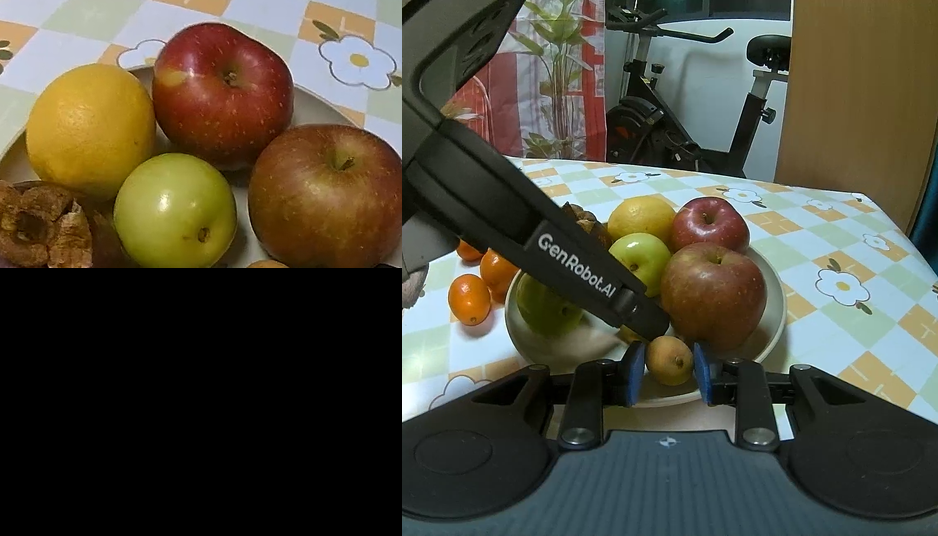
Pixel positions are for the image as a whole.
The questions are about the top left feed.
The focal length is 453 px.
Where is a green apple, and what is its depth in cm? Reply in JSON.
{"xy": [175, 216], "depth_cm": 15.2}
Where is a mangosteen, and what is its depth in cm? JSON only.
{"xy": [37, 255], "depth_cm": 11.7}
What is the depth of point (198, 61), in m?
0.177
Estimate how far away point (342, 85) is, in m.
0.279
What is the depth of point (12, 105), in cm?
21.8
